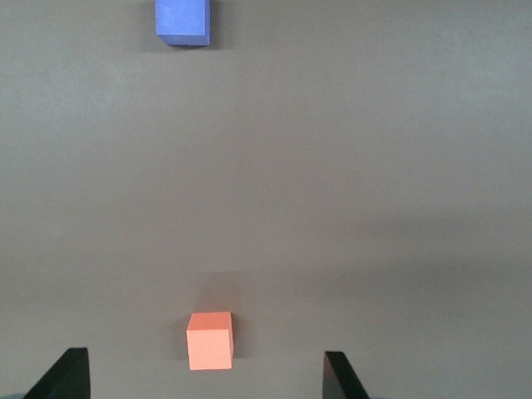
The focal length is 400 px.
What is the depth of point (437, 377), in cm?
63.2
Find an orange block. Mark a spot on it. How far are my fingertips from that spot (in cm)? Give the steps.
Where the fingertips would meet: at (209, 358), depth ≈ 16.4 cm
Orange block: at (209, 332), depth ≈ 56.6 cm
Ahead = object depth − fingertip depth = 56.6 − 16.4 = 40.2 cm
Right of the fingertips ≈ -2.7 cm
Down from the fingertips ≈ 11.0 cm
Distance = √(ahead² + right² + down²) = √(40.2² + (-2.7)² + 11.0²) = 41.8 cm
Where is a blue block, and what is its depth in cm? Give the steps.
Pixel: (182, 1)
Edges: (155, 13), (209, 13)
Size in the image = 209 − 155 = 54 px
True size ≈ 6.5 cm
Depth = focal length × true size / size in the image = 400 × 6.5 / 54 = 48.1 cm
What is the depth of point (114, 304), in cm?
62.2
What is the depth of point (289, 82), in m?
0.55
